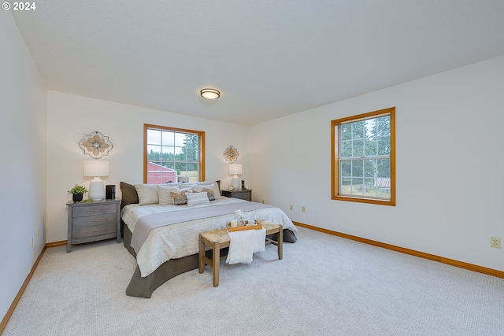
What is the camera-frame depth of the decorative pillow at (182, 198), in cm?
369.1
